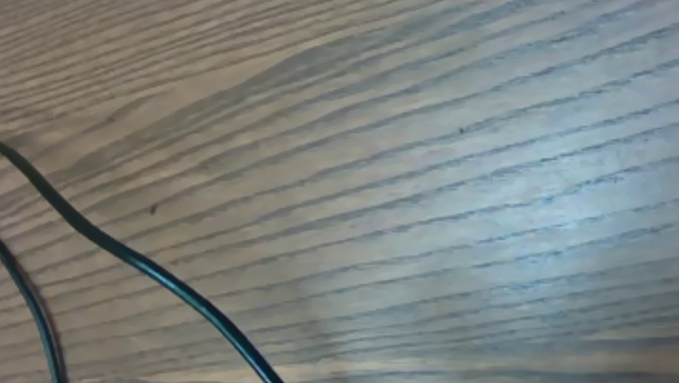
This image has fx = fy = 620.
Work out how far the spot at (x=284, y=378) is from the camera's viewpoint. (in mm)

234mm

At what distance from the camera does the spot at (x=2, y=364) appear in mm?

291mm

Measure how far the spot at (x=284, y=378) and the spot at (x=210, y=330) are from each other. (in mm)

38mm

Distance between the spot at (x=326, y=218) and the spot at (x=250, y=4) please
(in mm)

94mm

